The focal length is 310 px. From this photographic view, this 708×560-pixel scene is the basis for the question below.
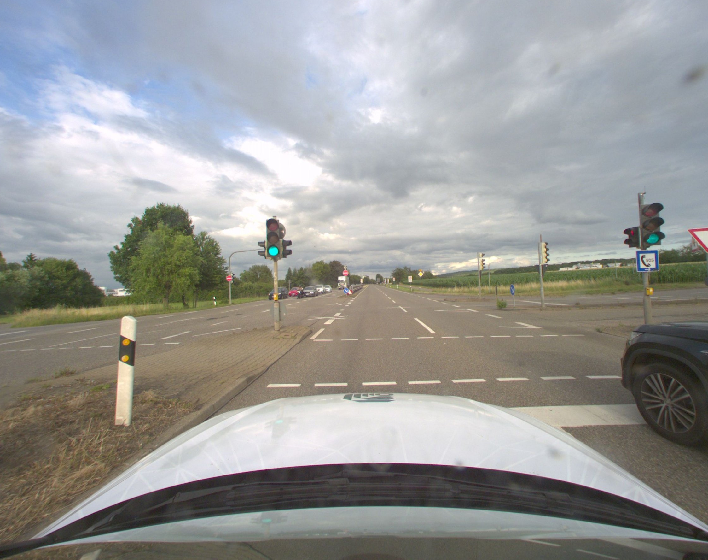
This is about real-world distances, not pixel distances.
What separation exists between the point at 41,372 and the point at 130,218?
35.7 metres

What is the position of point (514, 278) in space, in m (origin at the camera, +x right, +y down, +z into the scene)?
(24.82, -0.19, 46.15)

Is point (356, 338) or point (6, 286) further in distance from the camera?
point (6, 286)

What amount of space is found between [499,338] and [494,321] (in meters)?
3.97

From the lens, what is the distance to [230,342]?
819cm

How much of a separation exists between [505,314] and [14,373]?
15.9m

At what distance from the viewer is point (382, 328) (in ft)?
33.5

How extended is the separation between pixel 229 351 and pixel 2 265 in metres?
96.9

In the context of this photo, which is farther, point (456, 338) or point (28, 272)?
point (28, 272)

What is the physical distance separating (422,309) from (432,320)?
4.96 meters

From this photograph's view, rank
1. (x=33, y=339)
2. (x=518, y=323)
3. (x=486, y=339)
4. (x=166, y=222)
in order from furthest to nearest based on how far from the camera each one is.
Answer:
(x=166, y=222) > (x=33, y=339) > (x=518, y=323) > (x=486, y=339)

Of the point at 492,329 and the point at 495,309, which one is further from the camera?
the point at 495,309

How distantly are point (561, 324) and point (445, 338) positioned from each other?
5.35m

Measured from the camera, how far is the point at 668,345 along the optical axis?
9.20 feet

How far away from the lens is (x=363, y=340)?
8.26 meters

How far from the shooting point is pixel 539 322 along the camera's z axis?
1103cm

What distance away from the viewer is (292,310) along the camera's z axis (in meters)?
19.5

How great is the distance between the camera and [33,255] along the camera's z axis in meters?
80.2

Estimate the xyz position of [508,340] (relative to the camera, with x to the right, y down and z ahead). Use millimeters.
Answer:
(3946, 1529, 7667)

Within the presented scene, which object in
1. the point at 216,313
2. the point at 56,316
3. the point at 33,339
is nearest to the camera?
the point at 33,339

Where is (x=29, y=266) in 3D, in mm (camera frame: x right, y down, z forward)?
(-80407, -3307, 78819)

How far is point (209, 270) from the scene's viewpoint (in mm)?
36130

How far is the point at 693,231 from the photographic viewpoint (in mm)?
8527
